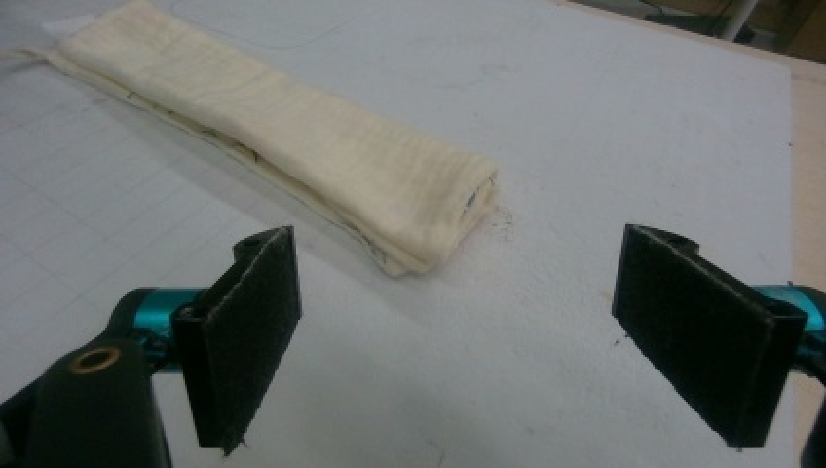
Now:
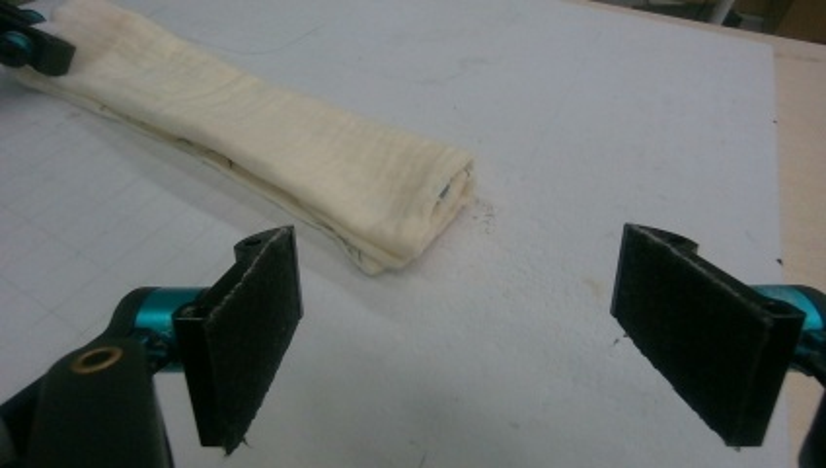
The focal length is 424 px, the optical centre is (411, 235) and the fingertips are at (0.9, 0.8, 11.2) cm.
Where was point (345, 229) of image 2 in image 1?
[373, 231]
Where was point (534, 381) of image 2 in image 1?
[550, 388]
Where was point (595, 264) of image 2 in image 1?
[610, 277]
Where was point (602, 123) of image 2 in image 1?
[620, 137]
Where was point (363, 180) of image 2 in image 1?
[390, 184]
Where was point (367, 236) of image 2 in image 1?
[394, 240]
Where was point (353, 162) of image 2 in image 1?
[380, 166]
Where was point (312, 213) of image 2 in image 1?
[339, 213]
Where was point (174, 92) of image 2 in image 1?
[204, 83]
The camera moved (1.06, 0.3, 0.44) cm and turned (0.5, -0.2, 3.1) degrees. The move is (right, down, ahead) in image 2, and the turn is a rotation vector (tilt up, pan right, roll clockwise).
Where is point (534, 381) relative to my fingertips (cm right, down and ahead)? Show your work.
Match in image 1: (550, 388)
Lens distortion: small
With the camera's turn undone = (550, 388) rotated by (-0.5, 0.2, -3.1) degrees = (560, 385)
Shift in x = 560 - 534 = 26 px
Pixels from centre = 560 - 411 = 149 px
Depth = (focal length * move right - pixels from centre * move ahead) / shift = (424 * 1.06 - 149 * 0.44) / 26 = (449.44 - 65.56) / 26 = 383.88 / 26 = 14.8 cm
Right of the camera = (x - centre x) * depth / focal length = (534 - 411) * 14.8 / 424 = 4.3 cm
Down from the camera = (y - centre y) * depth / focal length = (381 - 235) * 14.8 / 424 = 5.1 cm
Offset = (right, down, depth) - fingertips = (4.3, 5.1, 14.8) - (0.9, 0.8, 11.2) = (3.4, 4.3, 3.6) cm
Would the fingertips close on that exact spot? no
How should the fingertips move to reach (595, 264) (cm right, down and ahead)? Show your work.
Match in image 1: (610, 277)
Lens distortion: small
With the camera's turn undone = (610, 277) rotated by (-0.5, 0.2, -3.1) degrees = (614, 270)
Shift in x = 614 - 595 = 19 px
Pixels from centre = 614 - 411 = 203 px
Depth = (focal length * move right - pixels from centre * move ahead) / shift = (424 * 1.06 - 203 * 0.44) / 19 = (449.44 - 89.32) / 19 = 360.12 / 19 = 19.0 cm
Right of the camera = (x - centre x) * depth / focal length = (595 - 411) * 19.0 / 424 = 8.2 cm
Down from the camera = (y - centre y) * depth / focal length = (264 - 235) * 19.0 / 424 = 1.3 cm
Offset = (right, down, depth) - fingertips = (8.2, 1.3, 19.0) - (0.9, 0.8, 11.2) = (7.3, 0.5, 7.8) cm
Would the fingertips close on that exact spot? no
